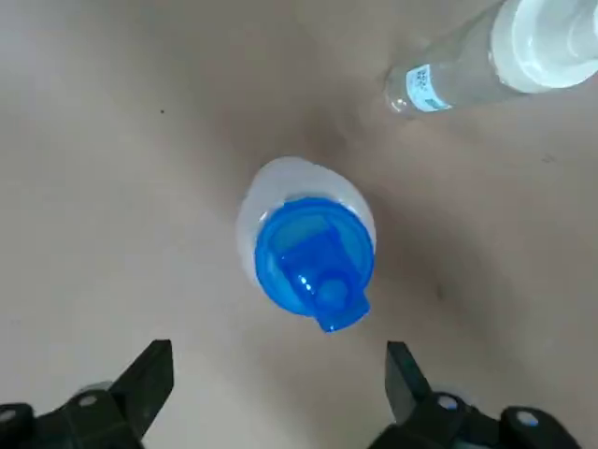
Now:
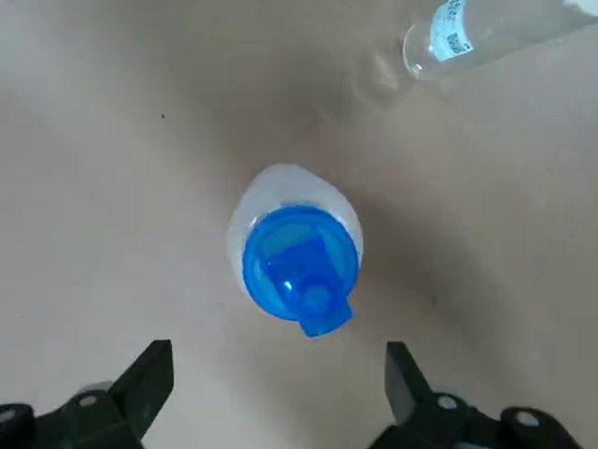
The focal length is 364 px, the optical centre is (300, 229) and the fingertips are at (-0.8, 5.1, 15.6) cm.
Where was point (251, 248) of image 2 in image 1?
[264, 242]
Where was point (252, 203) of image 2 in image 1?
[261, 195]
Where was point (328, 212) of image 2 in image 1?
[341, 204]
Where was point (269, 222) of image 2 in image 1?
[281, 214]
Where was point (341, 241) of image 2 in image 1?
[356, 233]
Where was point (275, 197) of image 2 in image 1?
[285, 189]
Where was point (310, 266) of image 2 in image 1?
[326, 260]
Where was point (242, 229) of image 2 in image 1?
[252, 224]
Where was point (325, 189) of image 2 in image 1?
[336, 180]
